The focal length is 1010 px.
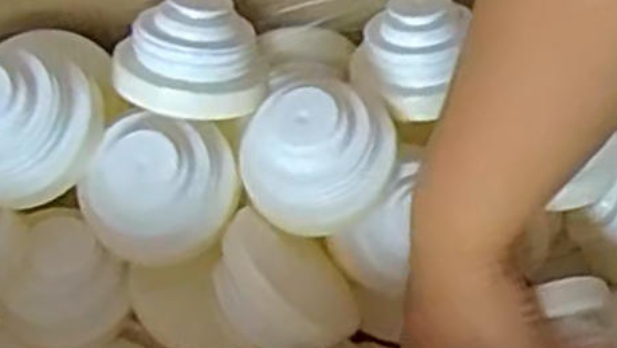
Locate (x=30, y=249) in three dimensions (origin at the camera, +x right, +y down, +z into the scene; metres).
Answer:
(-0.149, 0.040, 0.542)

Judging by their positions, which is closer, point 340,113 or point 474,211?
point 474,211

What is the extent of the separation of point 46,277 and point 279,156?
142mm

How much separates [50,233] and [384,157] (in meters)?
0.19

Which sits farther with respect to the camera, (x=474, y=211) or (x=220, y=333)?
(x=220, y=333)

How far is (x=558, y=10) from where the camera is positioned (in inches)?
14.81

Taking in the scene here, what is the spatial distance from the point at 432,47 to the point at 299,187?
0.369 ft

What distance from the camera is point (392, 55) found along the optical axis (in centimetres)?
56.5

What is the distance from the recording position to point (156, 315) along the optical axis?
563 mm

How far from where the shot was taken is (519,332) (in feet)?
1.54

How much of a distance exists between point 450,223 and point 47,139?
21.4 cm

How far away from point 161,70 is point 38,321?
0.15 metres

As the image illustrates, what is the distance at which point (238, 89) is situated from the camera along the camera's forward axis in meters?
0.54

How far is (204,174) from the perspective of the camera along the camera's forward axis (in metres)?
0.53

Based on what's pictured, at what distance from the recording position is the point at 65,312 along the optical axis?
1.800 feet

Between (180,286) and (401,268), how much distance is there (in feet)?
0.40

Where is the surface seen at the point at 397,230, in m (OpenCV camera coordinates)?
(0.049, 0.031, 0.551)

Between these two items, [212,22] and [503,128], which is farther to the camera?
[212,22]

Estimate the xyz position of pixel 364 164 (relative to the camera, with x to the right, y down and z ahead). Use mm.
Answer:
(29, -5, 526)

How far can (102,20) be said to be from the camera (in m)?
0.58

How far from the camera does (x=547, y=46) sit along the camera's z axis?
0.39m
